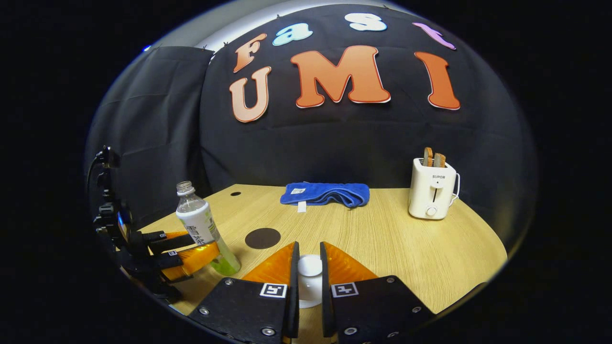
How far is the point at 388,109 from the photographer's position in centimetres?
44.1

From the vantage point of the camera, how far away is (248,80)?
2.035 feet

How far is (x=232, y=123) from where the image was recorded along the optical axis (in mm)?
739

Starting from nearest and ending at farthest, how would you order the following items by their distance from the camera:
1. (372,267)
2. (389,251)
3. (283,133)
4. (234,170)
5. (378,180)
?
(372,267) < (389,251) < (378,180) < (283,133) < (234,170)

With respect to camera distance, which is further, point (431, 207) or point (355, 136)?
point (355, 136)

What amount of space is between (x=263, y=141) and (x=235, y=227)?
1.535 feet

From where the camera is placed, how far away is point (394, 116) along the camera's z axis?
443 mm

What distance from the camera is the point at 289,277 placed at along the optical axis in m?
0.09

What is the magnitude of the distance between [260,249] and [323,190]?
339mm

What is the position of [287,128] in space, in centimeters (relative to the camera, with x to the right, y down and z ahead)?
(-8.9, -23.4, 63.2)

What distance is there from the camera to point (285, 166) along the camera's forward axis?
27.73 inches

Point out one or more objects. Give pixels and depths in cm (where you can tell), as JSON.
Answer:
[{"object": "toaster", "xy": [431, 189], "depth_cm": 28.9}, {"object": "dark round coaster", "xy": [263, 238], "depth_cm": 35.6}, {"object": "water bottle", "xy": [203, 231]}, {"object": "blue towel", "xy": [325, 194], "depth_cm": 53.7}]

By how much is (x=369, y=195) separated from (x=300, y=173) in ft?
1.06

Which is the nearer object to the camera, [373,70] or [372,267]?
[372,267]

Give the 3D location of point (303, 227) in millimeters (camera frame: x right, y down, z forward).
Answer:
(-12, 160, 402)

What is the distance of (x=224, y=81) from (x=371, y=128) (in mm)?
946

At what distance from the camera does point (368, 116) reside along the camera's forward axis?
486 millimetres

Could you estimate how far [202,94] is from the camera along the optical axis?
2.628 ft
